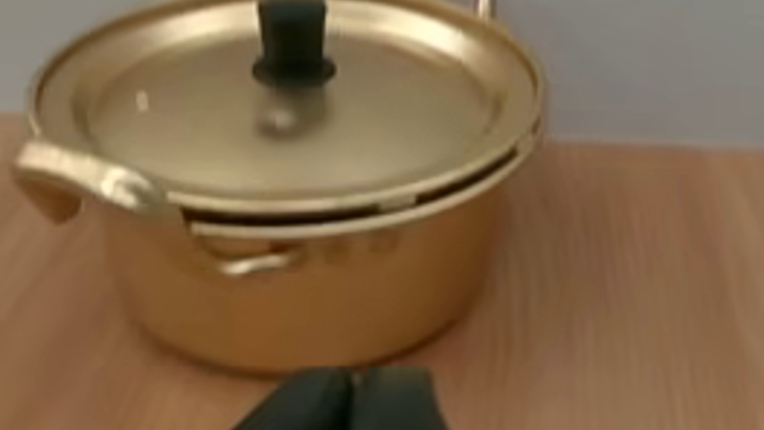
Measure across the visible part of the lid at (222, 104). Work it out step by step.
Physical span ≈ 16.0 cm
Edges: (33, 104), (541, 104)
Apparent span = 541 − 33 = 508 px
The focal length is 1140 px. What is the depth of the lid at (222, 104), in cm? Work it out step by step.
Depth = focal length × physical span / apparent span = 1140 × 16.0 / 508 = 35.9 cm
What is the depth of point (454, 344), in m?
0.373
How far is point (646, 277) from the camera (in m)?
0.411
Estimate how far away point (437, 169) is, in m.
0.325
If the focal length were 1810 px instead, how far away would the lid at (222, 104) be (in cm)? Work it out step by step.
Depth = focal length × physical span / apparent span = 1810 × 16.0 / 508 = 57.0 cm
